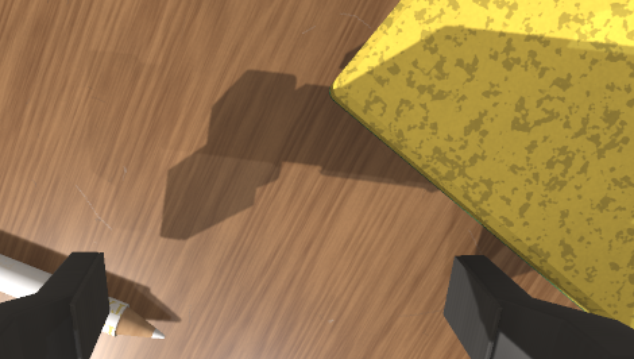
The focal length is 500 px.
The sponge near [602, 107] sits 12 cm from the camera.
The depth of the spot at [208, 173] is 15 cm.
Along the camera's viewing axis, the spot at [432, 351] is 16 cm out.
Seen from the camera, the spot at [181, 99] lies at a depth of 15 cm.
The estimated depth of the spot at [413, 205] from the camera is 15 cm.
